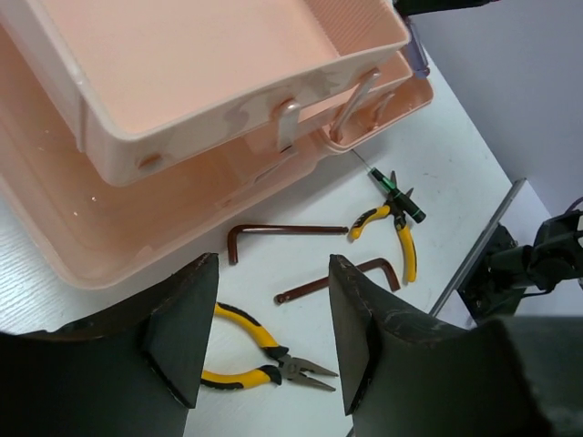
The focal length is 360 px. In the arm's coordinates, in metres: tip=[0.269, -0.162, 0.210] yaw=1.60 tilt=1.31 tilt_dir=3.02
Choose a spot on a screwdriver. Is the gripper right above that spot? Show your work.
Screwdriver: at (407, 205)
Going straight down, the gripper lands at: (161, 315)
Error right in the image ≈ 0.302 m
Error up in the image ≈ 0.167 m
Image right, in the arm's axes = (cos(yaw), sin(yaw)) = (cos(1.60), sin(1.60)) = (-0.029, 1.000)
Image up, in the arm's axes = (-sin(yaw), cos(yaw)) = (-1.000, -0.029)
Move = error right × image right + error up × image up = 0.302 × (-0.029, 1.000) + 0.167 × (-1.000, -0.029) = (-0.176, 0.297) m
New position = tip + move = (0.269, -0.162) + (-0.176, 0.297) = (0.093, 0.135) m
Length of the move = √((-0.176)² + 0.297²) = 0.345 m
Lined up (within 0.02 m)? 0.345 ≥ 0.02, so no
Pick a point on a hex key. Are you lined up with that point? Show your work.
Hex key: at (284, 229)
Going straight down, the gripper lands at: (161, 315)
Error right in the image ≈ 0.118 m
Error up in the image ≈ 0.101 m
Image right, in the arm's axes = (cos(yaw), sin(yaw)) = (cos(1.60), sin(1.60)) = (-0.029, 1.000)
Image up, in the arm's axes = (-sin(yaw), cos(yaw)) = (-1.000, -0.029)
Move = error right × image right + error up × image up = 0.118 × (-0.029, 1.000) + 0.101 × (-1.000, -0.029) = (-0.104, 0.115) m
New position = tip + move = (0.269, -0.162) + (-0.104, 0.115) = (0.165, -0.047) m
Length of the move = √((-0.104)² + 0.115²) = 0.155 m
Lined up (within 0.02 m)? 0.155 ≥ 0.02, so no
